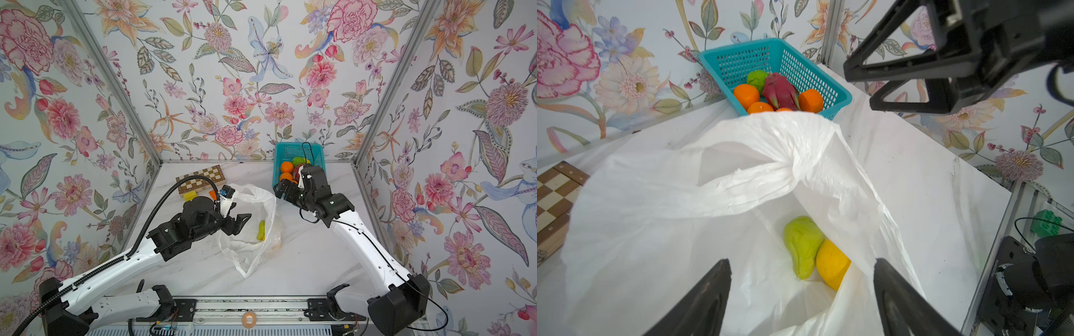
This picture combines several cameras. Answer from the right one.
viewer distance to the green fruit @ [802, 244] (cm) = 30.1
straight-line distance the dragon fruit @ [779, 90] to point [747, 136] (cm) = 36.8
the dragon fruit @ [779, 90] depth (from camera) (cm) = 48.0
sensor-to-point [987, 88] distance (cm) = 14.4
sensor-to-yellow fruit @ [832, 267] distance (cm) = 28.8
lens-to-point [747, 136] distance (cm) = 14.6
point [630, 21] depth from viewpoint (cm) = 38.3
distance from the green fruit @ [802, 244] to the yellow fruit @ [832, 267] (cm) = 5.5
